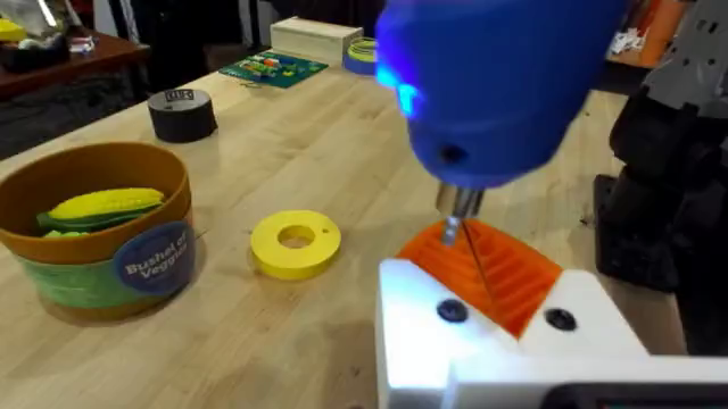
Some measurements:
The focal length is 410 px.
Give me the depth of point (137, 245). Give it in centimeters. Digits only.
29.9
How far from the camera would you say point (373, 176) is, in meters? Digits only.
0.540
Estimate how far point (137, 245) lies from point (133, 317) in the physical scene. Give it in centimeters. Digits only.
8.1
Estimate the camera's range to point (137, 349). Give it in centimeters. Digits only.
31.9
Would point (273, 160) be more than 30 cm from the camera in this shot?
yes
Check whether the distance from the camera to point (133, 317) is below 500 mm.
yes
